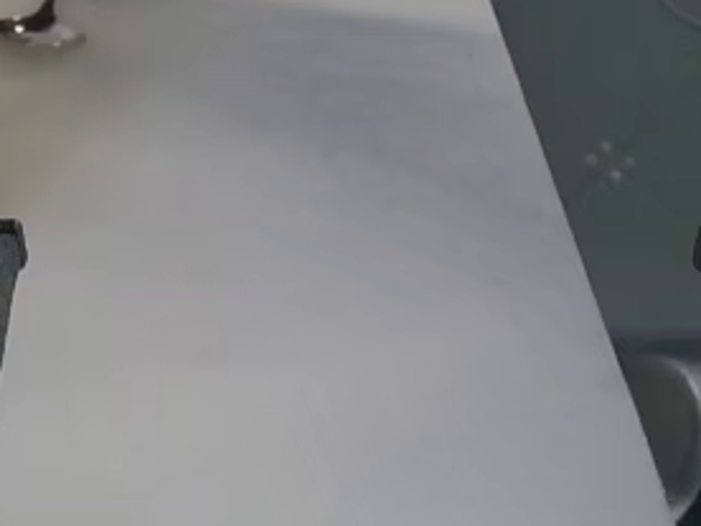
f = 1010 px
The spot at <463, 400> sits 306 millimetres from the camera.
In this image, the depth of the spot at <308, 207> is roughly 339 millimetres.
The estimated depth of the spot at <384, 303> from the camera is 322 millimetres.
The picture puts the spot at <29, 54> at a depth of 356 millimetres.
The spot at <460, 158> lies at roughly 372 millimetres from the camera.
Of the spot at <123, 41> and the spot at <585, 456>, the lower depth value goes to the spot at <585, 456>.
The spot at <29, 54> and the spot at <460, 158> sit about 162 millimetres from each other.
